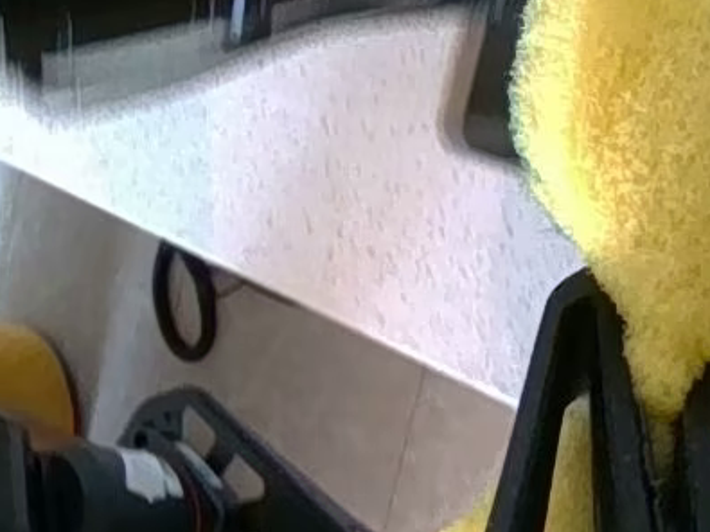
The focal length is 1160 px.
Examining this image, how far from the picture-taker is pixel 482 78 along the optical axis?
1.820 ft

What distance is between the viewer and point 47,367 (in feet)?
7.58

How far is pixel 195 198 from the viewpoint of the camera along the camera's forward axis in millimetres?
699

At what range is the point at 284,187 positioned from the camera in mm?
641

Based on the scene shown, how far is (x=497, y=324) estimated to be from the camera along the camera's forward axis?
1.731 ft

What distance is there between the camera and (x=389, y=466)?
173.6cm

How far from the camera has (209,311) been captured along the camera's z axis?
2.05m

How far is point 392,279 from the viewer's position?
578mm

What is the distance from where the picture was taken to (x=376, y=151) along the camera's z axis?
1.946 ft
